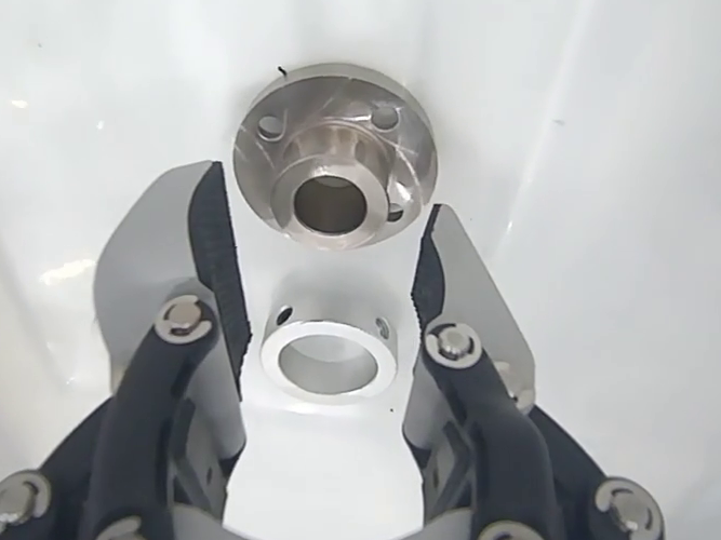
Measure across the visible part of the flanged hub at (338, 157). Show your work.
True size ≈ 5.2 cm
Endpoints: (232, 157), (437, 157)
Size in pixels = 437 − 232 = 205 px
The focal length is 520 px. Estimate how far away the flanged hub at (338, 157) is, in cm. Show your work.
Distance = focal length × true size / size in pixels = 520 × 5.2 / 205 = 13.2 cm
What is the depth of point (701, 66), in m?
0.125
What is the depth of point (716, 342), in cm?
18.9
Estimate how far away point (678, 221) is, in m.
0.154
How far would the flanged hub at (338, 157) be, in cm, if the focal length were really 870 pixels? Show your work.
Distance = focal length × true size / size in pixels = 870 × 5.2 / 205 = 22.1 cm
